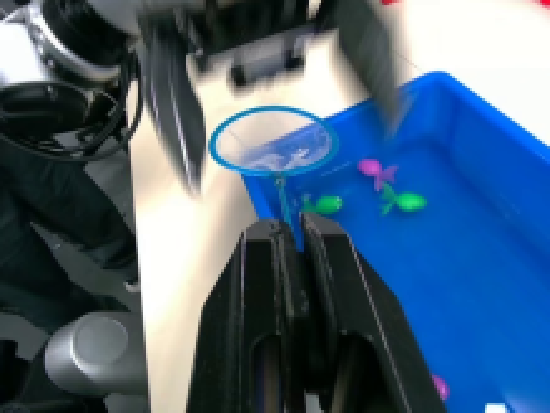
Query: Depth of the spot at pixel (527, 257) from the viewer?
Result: Estimated at 24.4 centimeters.
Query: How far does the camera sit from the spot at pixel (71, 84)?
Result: Approximately 24.4 centimeters.
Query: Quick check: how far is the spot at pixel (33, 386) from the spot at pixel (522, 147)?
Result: Looks like 49.8 centimeters.
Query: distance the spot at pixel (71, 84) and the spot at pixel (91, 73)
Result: About 1.9 centimeters.
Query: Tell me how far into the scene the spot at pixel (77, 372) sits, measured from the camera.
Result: Roughly 35.3 centimeters from the viewpoint.
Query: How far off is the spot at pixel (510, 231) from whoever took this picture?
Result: 25.8 centimeters, roughly.
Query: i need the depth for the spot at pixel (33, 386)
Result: 35.2 centimeters from the camera.
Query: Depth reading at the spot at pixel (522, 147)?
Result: I'd say 23.2 centimeters.
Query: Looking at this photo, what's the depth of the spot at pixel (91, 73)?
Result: Depth: 24.0 centimeters.
